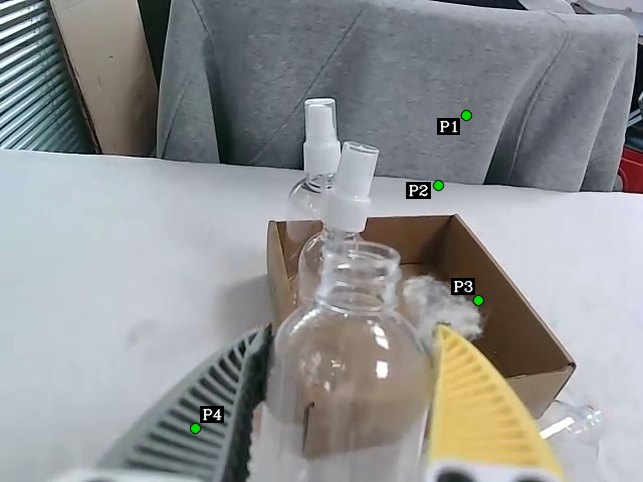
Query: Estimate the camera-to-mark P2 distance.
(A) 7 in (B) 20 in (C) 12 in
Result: B
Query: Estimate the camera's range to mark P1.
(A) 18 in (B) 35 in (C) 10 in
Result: A
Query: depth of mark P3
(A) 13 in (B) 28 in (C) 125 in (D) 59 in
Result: A
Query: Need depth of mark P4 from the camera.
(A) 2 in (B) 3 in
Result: B
